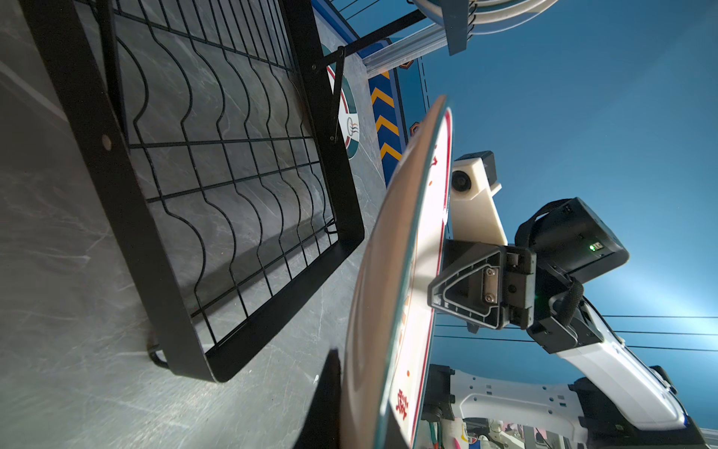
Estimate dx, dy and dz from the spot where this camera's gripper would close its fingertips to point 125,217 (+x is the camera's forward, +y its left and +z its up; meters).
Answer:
(0.055, 0.133, 0.052)

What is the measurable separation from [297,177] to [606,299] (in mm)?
809

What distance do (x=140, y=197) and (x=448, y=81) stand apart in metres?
0.784

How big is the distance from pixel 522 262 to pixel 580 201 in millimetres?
96

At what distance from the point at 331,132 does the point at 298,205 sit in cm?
11.3

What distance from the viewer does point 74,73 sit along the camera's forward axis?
13.3 centimetres

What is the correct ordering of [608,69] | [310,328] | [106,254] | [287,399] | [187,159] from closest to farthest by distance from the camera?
1. [106,254]
2. [187,159]
3. [287,399]
4. [310,328]
5. [608,69]

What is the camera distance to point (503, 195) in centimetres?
69.4

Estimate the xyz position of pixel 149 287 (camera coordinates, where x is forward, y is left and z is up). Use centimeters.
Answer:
(15.9, 12.6, -4.0)

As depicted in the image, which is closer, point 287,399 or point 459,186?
point 459,186

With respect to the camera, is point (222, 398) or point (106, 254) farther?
point (222, 398)

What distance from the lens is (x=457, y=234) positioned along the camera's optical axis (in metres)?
0.251

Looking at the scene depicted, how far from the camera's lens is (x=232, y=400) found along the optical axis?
0.248 m

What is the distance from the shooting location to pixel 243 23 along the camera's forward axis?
30.7 centimetres

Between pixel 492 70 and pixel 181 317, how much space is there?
0.825 metres

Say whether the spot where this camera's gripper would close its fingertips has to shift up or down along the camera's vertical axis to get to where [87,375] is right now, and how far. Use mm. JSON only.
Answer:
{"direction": "down", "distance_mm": 43}

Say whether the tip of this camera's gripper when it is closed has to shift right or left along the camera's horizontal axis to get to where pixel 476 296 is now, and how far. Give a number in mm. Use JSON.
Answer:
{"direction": "right", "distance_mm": 109}

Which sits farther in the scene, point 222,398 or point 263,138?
point 263,138

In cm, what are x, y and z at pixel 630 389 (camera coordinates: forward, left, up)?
(30.2, -33.7, -18.9)

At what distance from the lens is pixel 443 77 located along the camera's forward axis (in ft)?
2.352

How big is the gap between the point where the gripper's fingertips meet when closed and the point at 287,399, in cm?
27.7

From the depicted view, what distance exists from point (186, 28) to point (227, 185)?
143mm

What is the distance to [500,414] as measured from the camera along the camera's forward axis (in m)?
0.427

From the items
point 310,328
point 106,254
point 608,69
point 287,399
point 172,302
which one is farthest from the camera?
point 608,69

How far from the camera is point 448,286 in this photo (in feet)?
0.620

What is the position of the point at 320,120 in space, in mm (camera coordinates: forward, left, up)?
(379, 45, 140)

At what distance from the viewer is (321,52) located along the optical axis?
1.163 ft
